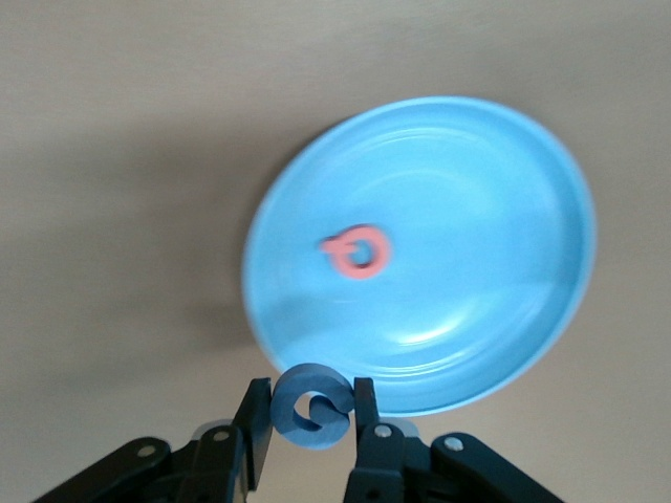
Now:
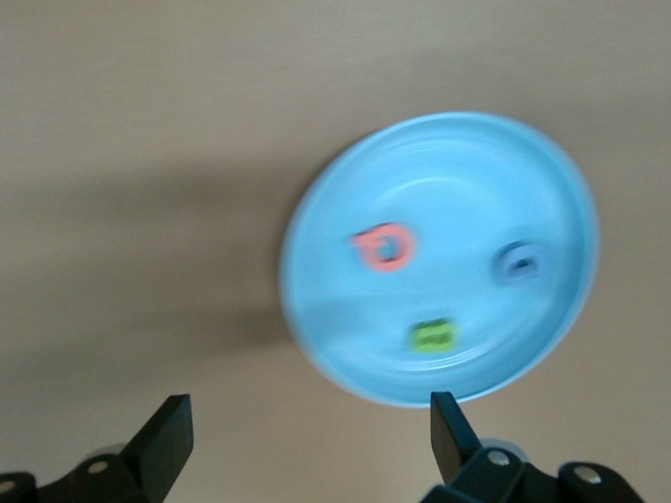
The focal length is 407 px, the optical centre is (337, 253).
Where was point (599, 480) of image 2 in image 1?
on the gripper
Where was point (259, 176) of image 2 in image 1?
[211, 177]
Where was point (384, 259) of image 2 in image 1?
[356, 265]
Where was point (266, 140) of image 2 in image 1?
[216, 136]
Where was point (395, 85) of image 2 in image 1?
[363, 65]
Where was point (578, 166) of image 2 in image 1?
[573, 150]
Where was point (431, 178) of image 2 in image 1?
[408, 171]
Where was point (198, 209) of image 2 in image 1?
[145, 216]
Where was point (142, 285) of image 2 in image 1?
[90, 302]
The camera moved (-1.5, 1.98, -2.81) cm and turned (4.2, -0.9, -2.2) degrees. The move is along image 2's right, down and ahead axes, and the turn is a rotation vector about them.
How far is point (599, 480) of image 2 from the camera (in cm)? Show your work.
Match in image 1: it moves with the camera, so can't triangulate
Depth by eye ≈ 9.2 cm
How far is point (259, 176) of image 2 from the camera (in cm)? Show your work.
Match in image 1: (211, 177)
Lens distortion: small
Corrected for the turn = (211, 177) rotated by (-4.2, 0.9, 2.2) degrees = (222, 203)
Disparity in x = 222 − 259 = -37 px
Pixels from centre = 222 − 337 = -115 px
Depth = (focal length × move right − pixels from centre × move ahead) ÷ disparity = (407 × (-1.5) − (-115) × (-2.81)) ÷ (-37) = (-610.5 − 323.15) ÷ (-37) = -933.65 ÷ (-37) = 25.2 cm
